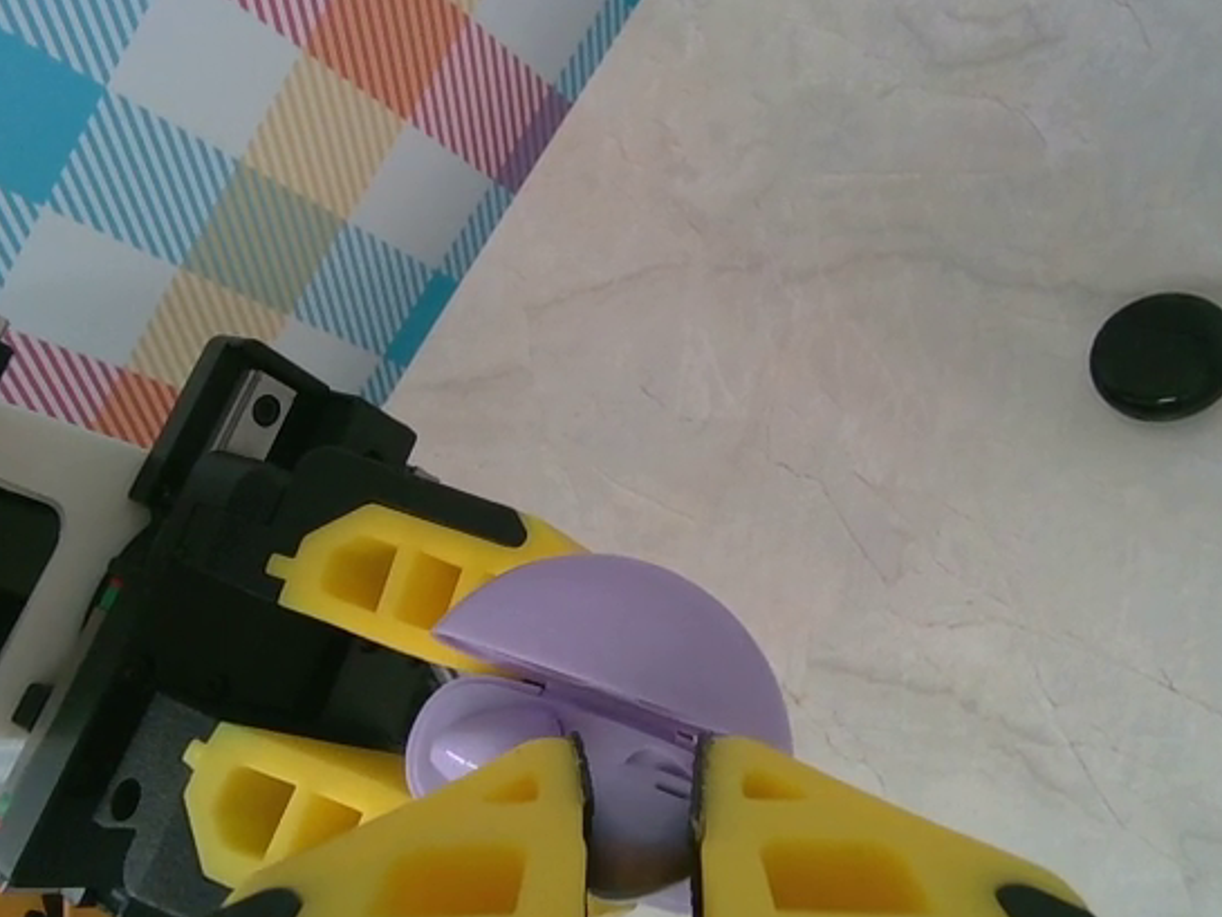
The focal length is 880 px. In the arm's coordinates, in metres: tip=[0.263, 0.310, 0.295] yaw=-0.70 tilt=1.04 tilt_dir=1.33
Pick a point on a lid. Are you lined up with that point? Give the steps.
Lid: at (617, 626)
Going straight down, the gripper lands at: (1147, 829)
Gap right in the image: about -0.005 m
Gap up in the image: about 0.020 m
Image right, in the arm's axes = (cos(yaw), sin(yaw)) = (cos(-0.70), sin(-0.70)) = (0.765, -0.644)
Image up, in the arm's axes = (-sin(yaw), cos(yaw)) = (0.644, 0.765)
Move = gap right * image right + gap up * image up = -0.005 * (0.765, -0.644) + 0.020 * (0.644, 0.765) = (0.009, 0.019) m
Target = tip + move = (0.263, 0.310) + (0.009, 0.019) = (0.272, 0.329) m
Length of the move = sqrt(0.009^2 + 0.019^2) = 0.021 m
Lined up (within 0.02 m)? 0.021 >= 0.02, so no
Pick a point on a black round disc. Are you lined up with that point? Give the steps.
Black round disc: at (1164, 357)
Going straight down, the gripper lands at: (1147, 829)
Gap right in the image: about 0.046 m
Gap up in the image: about 0.159 m
Image right, in the arm's axes = (cos(yaw), sin(yaw)) = (cos(-0.70), sin(-0.70)) = (0.765, -0.644)
Image up, in the arm's axes = (-sin(yaw), cos(yaw)) = (0.644, 0.765)
Move = gap right * image right + gap up * image up = 0.046 * (0.765, -0.644) + 0.159 * (0.644, 0.765) = (0.138, 0.092) m
Target = tip + move = (0.263, 0.310) + (0.138, 0.092) = (0.401, 0.402) m
Length of the move = sqrt(0.138^2 + 0.092^2) = 0.166 m
Lined up (within 0.02 m)? 0.166 >= 0.02, so no
